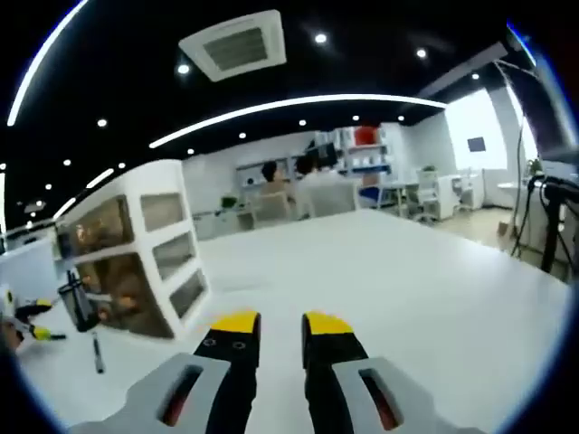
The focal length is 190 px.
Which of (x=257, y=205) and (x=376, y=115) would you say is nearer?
(x=257, y=205)

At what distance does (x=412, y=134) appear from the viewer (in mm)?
4121

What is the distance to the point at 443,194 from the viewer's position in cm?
242.7

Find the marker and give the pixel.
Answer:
(97, 351)

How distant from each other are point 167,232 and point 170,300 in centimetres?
9.8

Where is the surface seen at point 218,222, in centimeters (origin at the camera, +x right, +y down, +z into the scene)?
(-93.0, -1.9, 261.7)

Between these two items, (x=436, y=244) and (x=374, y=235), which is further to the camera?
(x=374, y=235)

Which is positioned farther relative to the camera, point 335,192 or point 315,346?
point 335,192

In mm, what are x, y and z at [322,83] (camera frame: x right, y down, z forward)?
(660, -2420, 2606)

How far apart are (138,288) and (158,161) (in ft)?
0.611

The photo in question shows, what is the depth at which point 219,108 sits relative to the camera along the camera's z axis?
2.744 meters

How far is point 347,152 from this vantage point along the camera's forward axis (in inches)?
173.08

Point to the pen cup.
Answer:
(79, 306)

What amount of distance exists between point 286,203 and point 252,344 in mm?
1855

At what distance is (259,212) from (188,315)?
1826 mm

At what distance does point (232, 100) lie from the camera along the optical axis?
2647 mm

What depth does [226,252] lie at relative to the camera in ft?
2.188

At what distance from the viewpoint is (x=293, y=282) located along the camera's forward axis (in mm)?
346

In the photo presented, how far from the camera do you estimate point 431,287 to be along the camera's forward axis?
0.204 metres
